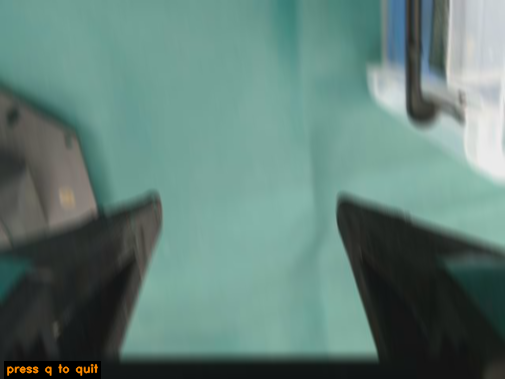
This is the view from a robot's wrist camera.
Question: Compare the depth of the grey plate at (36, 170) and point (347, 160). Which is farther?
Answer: point (347, 160)

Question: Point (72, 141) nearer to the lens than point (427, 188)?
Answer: yes

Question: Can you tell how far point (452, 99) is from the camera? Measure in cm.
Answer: 28.4 cm

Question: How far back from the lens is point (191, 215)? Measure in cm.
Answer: 43.7 cm

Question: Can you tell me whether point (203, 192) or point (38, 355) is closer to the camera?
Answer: point (38, 355)

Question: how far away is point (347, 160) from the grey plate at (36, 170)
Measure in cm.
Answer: 25.7 cm

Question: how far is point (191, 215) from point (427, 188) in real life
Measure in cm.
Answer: 22.2 cm

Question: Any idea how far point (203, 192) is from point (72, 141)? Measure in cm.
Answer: 11.6 cm

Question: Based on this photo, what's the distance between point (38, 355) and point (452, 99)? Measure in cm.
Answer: 26.1 cm

